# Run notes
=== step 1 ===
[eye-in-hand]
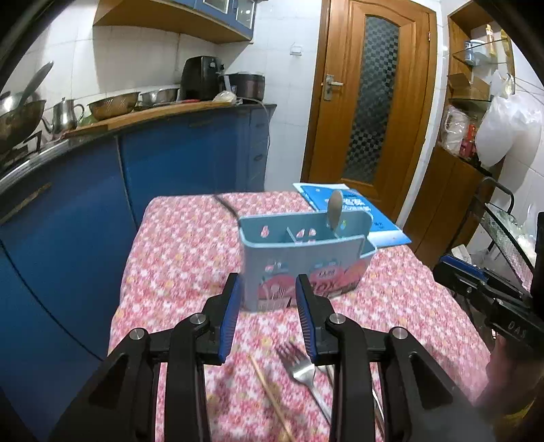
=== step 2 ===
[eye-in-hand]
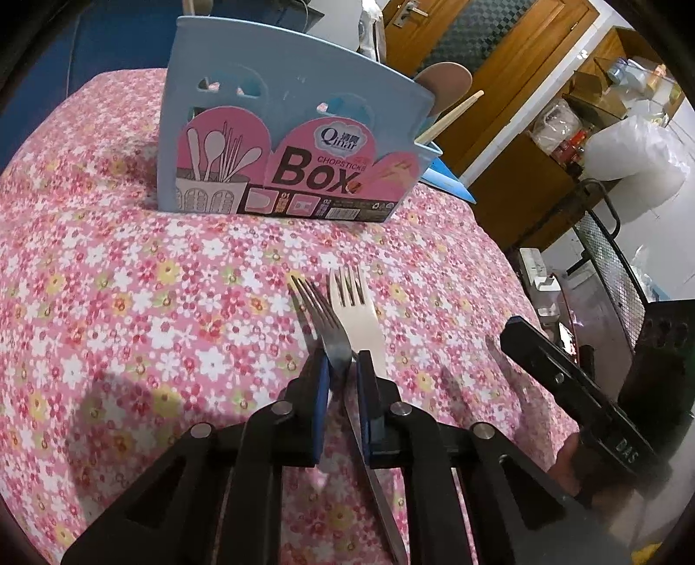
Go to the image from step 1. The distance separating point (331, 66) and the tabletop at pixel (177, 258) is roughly 1389 mm.
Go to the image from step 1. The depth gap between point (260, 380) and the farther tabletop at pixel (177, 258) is 138 mm.
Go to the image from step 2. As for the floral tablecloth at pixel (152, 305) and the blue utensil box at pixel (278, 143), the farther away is the blue utensil box.
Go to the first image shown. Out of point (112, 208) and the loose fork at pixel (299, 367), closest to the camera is the loose fork at pixel (299, 367).
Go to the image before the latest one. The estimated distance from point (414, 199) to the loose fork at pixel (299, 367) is 1566 mm.
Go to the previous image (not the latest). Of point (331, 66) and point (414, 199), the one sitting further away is point (414, 199).
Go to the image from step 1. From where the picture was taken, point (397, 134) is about 1174 mm away.
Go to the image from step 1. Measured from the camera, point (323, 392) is 173 mm away.
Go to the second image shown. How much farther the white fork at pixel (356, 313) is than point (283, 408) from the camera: 67 mm.
